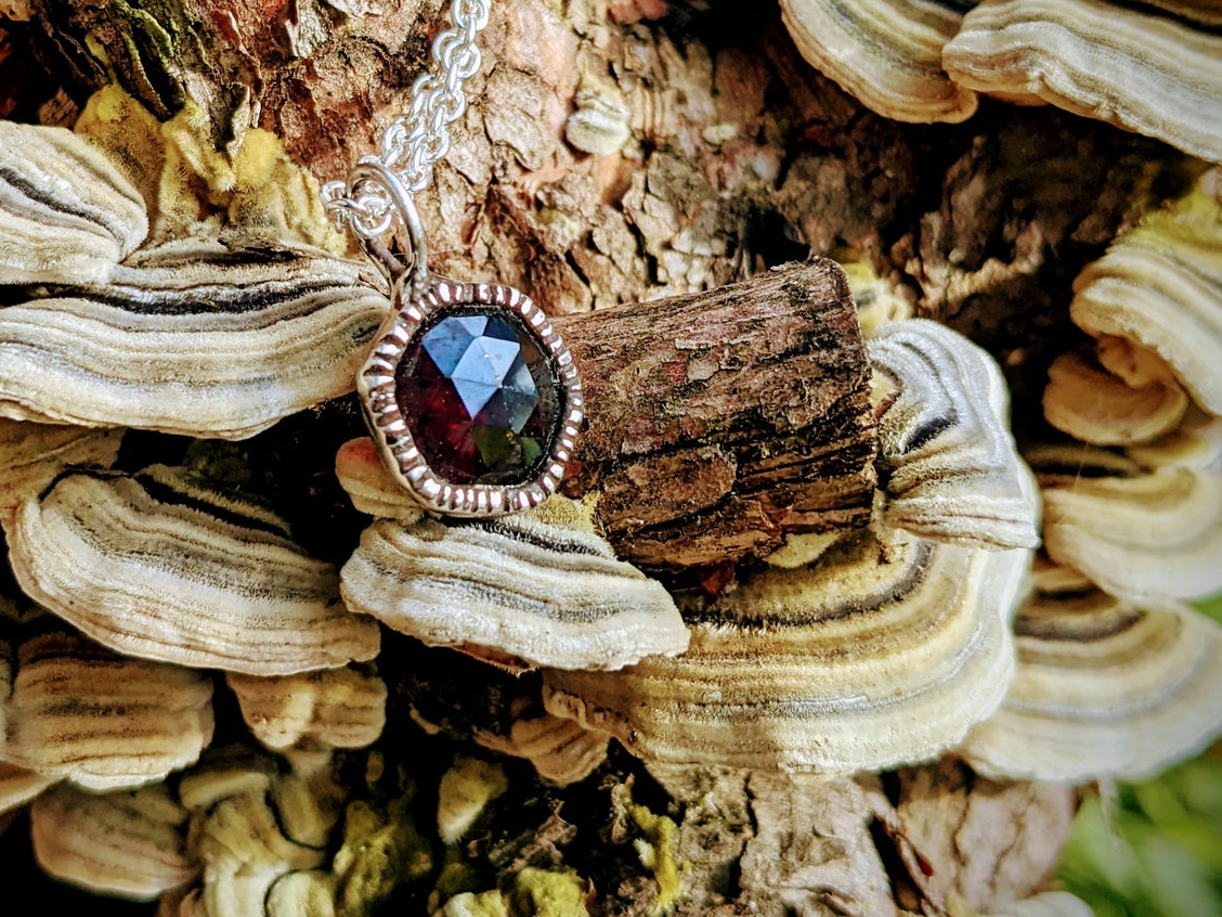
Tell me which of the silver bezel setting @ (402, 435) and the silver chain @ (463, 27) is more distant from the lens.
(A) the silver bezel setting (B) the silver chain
(B)
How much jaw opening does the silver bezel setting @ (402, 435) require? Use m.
0.013 metres
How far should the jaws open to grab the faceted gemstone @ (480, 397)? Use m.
0.010 metres
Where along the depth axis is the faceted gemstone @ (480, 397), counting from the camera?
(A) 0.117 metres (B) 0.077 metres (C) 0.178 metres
(B)
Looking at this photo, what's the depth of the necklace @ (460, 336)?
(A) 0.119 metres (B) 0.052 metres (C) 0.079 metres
(C)
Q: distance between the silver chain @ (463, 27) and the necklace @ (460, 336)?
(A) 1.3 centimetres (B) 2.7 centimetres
(B)
